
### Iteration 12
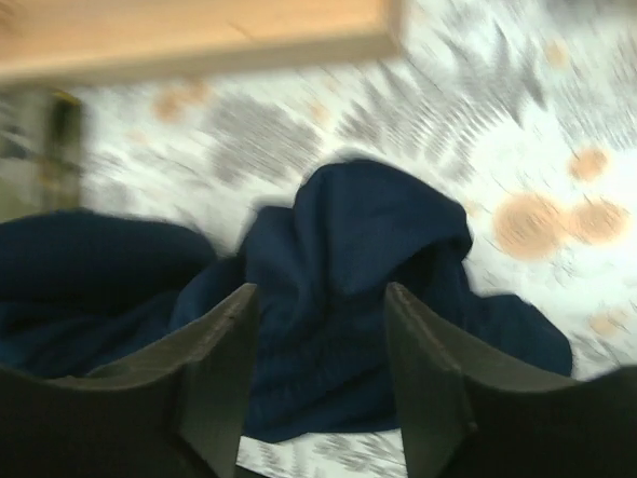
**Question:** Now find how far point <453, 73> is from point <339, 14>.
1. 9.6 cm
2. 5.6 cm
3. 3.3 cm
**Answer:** 1.


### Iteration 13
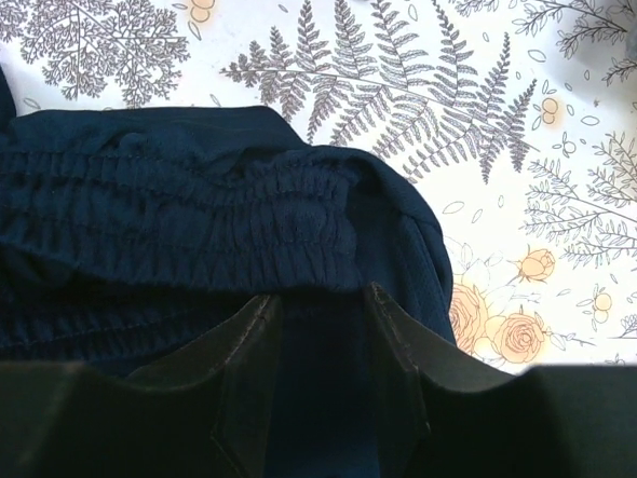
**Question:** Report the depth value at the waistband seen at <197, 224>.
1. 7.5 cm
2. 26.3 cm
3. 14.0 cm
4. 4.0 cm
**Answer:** 3.

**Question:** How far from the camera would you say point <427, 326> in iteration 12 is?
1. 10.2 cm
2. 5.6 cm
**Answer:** 1.

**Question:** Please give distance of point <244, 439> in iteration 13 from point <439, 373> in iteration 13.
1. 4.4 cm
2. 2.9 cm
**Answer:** 1.

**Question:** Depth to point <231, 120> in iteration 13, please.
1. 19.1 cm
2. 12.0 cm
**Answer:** 1.

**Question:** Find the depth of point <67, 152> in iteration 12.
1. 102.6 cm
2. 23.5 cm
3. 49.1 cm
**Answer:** 3.

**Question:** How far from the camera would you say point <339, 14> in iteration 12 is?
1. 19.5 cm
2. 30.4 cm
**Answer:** 2.

